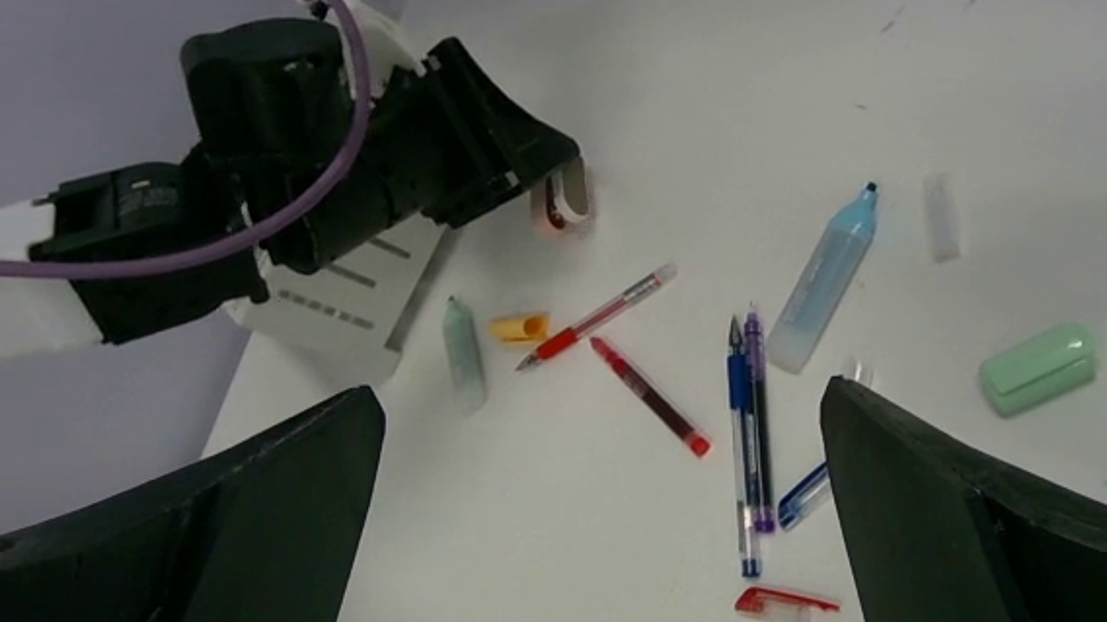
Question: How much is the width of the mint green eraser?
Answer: ~24 mm

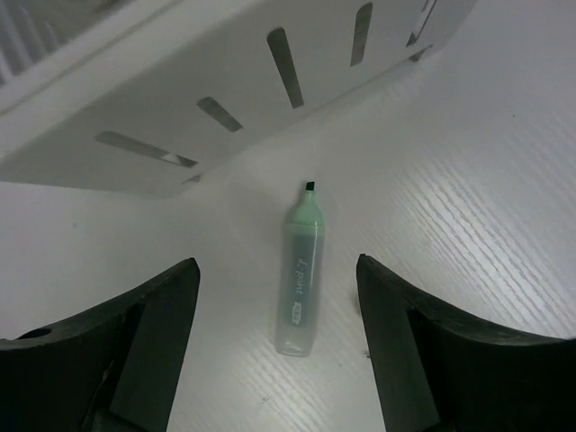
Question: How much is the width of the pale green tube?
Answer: ~22 mm

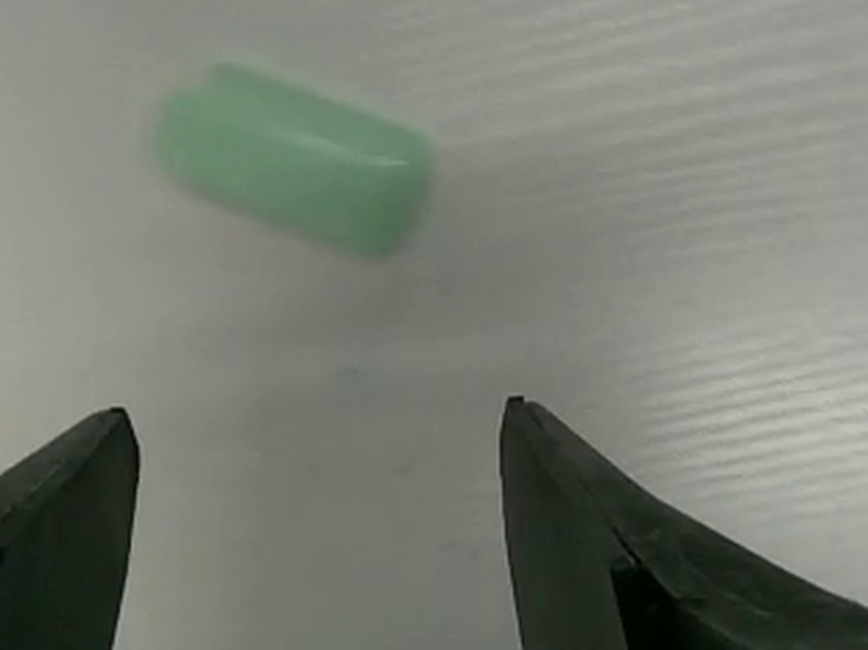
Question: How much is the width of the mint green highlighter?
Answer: ~25 mm

